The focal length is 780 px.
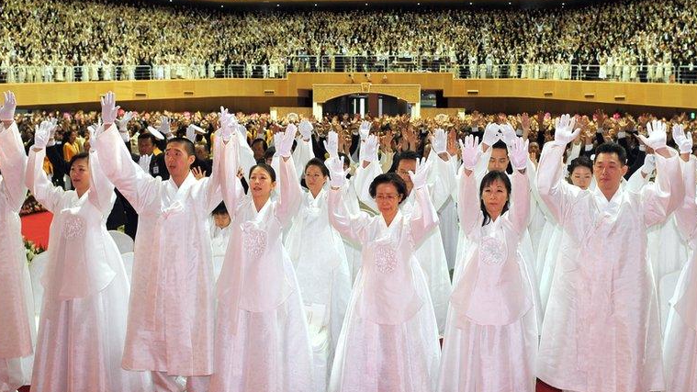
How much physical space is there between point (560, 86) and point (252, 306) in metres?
25.1

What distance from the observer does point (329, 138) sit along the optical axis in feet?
21.0

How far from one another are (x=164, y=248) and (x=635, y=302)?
10.8 ft

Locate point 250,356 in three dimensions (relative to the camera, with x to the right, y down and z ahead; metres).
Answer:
(-0.68, 1.11, 5.39)

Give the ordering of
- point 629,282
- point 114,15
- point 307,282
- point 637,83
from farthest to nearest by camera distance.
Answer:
point 114,15
point 637,83
point 307,282
point 629,282

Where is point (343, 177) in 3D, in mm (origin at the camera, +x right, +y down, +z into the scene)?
(-31, -126, 5336)

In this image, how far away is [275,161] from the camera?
5719 millimetres

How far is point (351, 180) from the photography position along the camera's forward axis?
8.57 meters

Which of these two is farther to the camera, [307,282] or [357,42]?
[357,42]

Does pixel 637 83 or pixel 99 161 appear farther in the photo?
pixel 637 83

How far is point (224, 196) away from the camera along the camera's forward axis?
552cm

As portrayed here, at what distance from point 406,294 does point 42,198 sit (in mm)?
2817

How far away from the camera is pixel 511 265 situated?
5.16 m

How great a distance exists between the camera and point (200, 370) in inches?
217

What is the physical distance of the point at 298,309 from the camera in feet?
18.3

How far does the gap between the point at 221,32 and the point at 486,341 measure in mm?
32262

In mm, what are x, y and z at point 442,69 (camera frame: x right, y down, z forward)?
(3744, -5065, 30896)

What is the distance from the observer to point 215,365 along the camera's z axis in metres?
5.49

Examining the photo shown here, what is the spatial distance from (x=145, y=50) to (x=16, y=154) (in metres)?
27.9

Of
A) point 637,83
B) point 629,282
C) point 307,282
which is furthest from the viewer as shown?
point 637,83

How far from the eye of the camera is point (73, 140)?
15991 mm

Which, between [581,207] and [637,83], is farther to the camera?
[637,83]

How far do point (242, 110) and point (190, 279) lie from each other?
29.1 meters
